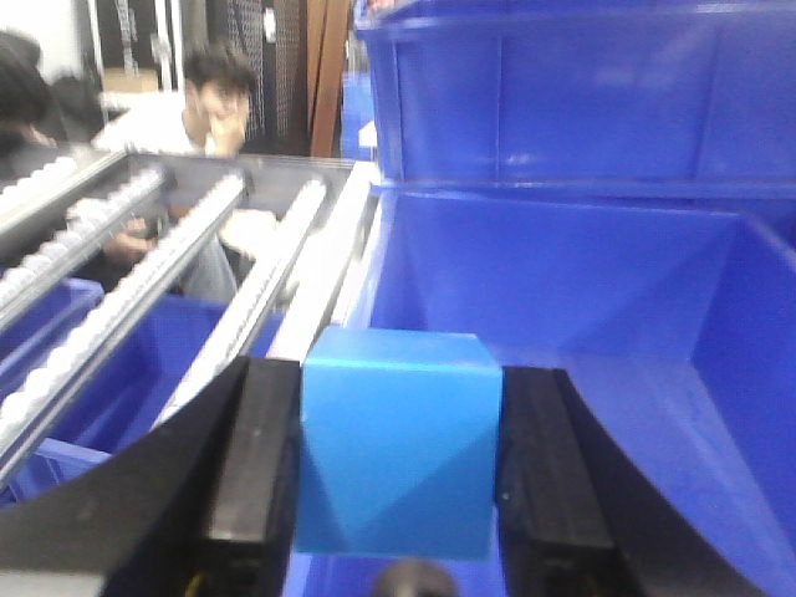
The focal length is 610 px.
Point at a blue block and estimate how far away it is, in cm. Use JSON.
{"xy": [402, 404], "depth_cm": 10.7}
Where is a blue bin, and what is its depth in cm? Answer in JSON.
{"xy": [664, 307], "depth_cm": 61.9}
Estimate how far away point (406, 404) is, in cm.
10.7
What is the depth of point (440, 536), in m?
0.11
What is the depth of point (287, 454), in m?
0.10
